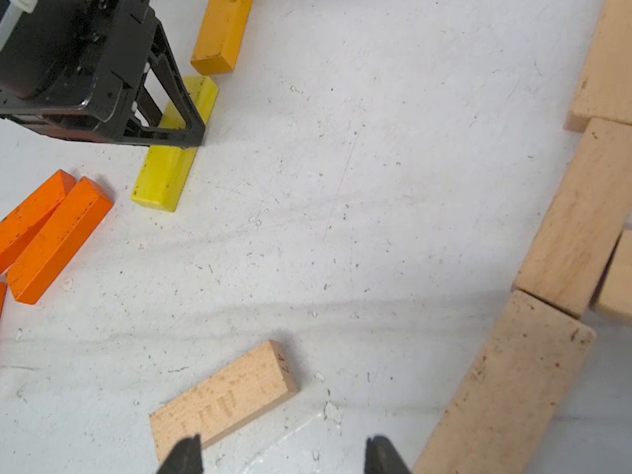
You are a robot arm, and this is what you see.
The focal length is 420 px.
Hey, how wide's the loose wooden block? 2.6 centimetres
Next: overall length of the loose wooden block. 7.7 centimetres
